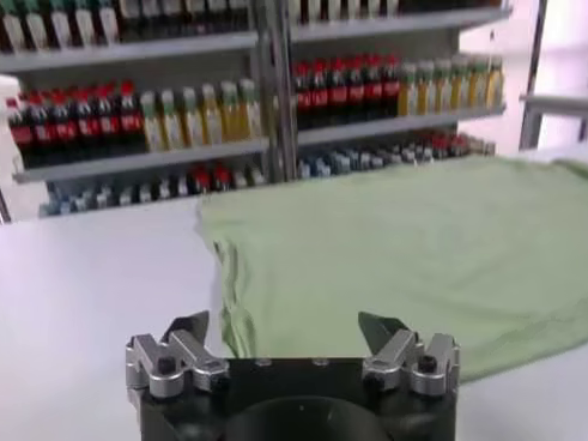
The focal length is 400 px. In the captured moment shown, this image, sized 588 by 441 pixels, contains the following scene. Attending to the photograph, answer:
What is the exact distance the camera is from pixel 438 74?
1.410 meters

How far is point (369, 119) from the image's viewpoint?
1.390 metres

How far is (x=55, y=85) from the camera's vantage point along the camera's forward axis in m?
1.137

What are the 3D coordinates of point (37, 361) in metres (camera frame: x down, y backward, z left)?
(0.100, -0.263, 0.182)

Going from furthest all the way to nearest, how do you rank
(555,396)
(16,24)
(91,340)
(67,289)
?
1. (16,24)
2. (67,289)
3. (91,340)
4. (555,396)

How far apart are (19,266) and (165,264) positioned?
0.525ft

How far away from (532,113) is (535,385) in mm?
1526

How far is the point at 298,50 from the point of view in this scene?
1.349 m

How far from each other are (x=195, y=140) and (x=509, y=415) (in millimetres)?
1121

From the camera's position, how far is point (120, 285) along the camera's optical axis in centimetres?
34.8

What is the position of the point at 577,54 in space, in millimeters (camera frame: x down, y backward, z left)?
(-931, -2371, -1589)

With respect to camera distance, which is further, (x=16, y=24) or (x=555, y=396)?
(x=16, y=24)

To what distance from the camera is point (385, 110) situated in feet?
4.623

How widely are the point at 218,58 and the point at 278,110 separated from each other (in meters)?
0.266

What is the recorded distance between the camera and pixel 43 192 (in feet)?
4.505

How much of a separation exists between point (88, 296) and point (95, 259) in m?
0.070

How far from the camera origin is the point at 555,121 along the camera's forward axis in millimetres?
2527

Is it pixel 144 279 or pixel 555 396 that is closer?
pixel 555 396

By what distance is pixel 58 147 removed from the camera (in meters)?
1.092

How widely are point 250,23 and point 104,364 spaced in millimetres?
1189

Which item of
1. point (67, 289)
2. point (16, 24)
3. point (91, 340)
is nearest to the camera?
point (91, 340)

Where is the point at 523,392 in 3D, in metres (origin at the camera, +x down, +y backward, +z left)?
(0.098, -0.235, -0.131)

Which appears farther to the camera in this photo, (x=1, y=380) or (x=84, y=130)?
(x=84, y=130)
